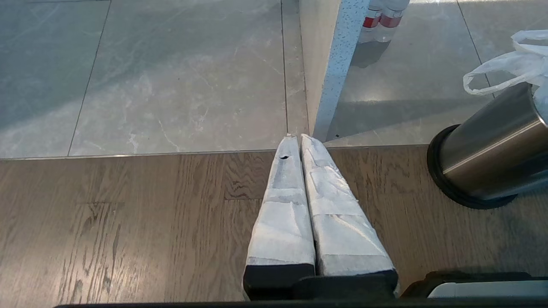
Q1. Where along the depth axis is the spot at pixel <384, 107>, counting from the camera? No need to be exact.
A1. Maybe 32 inches.

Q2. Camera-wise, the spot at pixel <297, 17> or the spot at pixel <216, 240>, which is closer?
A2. The spot at pixel <216, 240> is closest.

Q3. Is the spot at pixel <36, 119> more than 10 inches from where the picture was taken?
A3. yes

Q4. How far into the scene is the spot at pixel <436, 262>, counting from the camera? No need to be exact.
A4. Somewhere near 26 inches.

